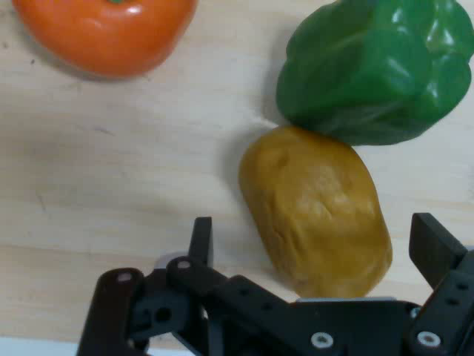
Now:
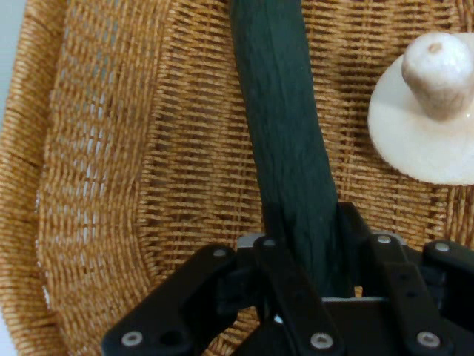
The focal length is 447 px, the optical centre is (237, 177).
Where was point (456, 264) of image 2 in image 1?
out of view
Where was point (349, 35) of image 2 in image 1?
out of view
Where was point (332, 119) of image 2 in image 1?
out of view
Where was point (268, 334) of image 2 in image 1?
on the gripper
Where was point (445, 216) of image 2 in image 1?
out of view
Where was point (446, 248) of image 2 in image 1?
out of view
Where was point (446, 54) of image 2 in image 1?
out of view
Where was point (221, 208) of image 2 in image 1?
out of view
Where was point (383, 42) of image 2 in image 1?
out of view
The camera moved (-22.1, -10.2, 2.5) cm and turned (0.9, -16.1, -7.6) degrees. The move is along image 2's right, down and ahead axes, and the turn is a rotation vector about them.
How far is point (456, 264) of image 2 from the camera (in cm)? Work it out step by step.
In image 1: out of view, so can't triangulate
Depth: about 13.9 cm
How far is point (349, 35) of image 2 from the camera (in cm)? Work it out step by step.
In image 1: out of view, so can't triangulate
Depth: about 25.6 cm
